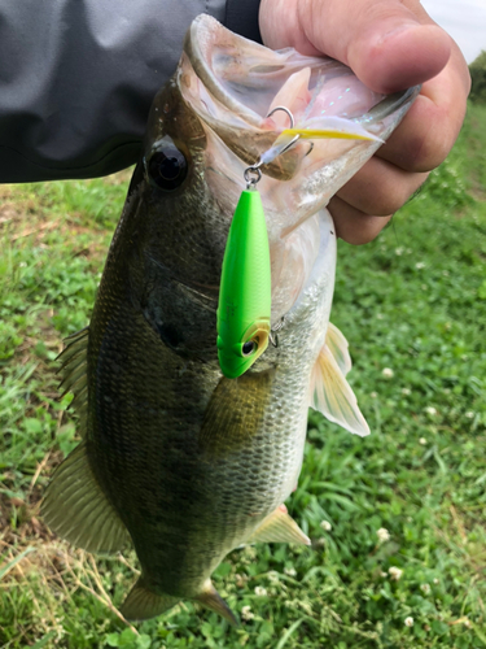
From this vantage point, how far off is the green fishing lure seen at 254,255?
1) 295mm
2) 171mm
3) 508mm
1) 295mm
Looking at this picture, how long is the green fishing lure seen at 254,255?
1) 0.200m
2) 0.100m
2) 0.100m
